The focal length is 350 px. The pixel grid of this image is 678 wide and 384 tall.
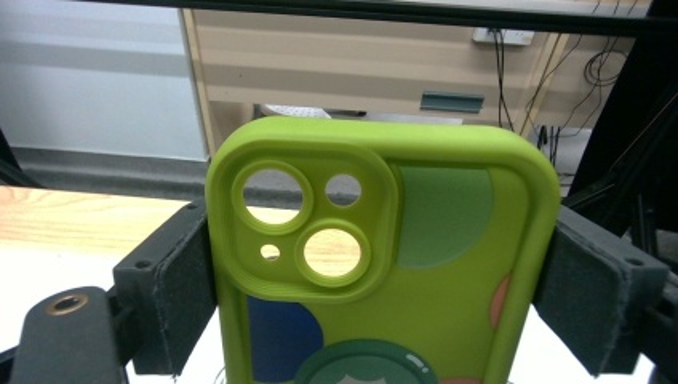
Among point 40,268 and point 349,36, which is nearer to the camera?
point 40,268

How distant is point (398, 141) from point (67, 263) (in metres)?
0.269

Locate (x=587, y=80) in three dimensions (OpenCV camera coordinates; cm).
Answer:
(82.1, -36.6, 112.6)

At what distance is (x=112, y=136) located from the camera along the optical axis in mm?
1371

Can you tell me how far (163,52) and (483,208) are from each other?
1348 millimetres

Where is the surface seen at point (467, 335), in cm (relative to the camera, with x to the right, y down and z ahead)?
(2.9, 3.2, 7.8)

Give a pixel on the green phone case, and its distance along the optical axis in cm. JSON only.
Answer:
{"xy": [376, 264], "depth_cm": 7.2}

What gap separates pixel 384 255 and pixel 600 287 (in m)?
0.040

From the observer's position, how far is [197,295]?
7.4cm

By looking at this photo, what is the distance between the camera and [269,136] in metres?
0.064

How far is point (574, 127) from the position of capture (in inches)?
48.07

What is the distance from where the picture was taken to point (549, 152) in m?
1.404

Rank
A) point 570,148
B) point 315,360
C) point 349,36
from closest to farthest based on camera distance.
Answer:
point 315,360, point 349,36, point 570,148

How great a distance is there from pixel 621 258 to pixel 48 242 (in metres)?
0.341

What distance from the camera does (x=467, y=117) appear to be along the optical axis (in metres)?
1.243

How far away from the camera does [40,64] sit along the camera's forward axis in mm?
1217

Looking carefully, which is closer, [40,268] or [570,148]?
[40,268]

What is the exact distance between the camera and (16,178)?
3.619 ft
